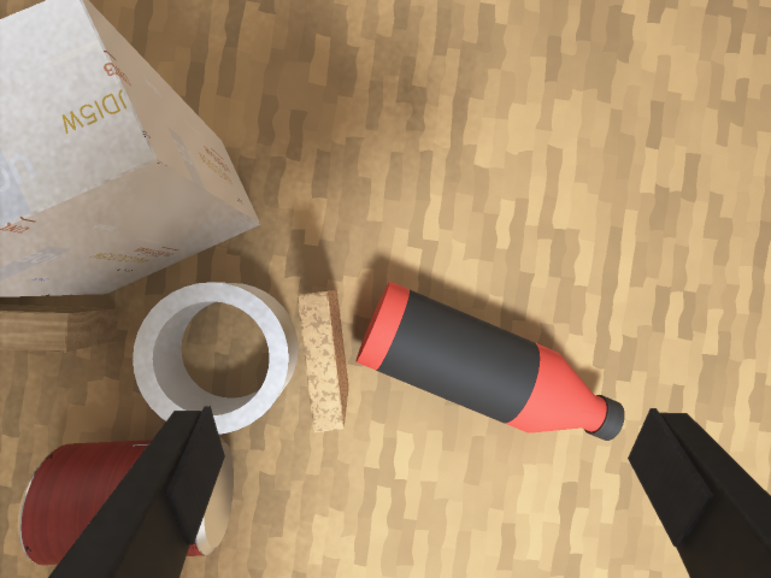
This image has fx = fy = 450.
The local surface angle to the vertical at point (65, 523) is 86 deg.
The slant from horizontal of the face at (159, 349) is 89 deg.
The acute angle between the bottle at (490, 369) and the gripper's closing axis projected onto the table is 23 deg.
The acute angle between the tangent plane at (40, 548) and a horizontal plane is 20 deg.
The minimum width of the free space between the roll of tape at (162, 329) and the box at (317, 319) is 1.8 centimeters.
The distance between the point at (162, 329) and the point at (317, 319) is 12.3 centimeters.
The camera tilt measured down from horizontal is 87 deg.
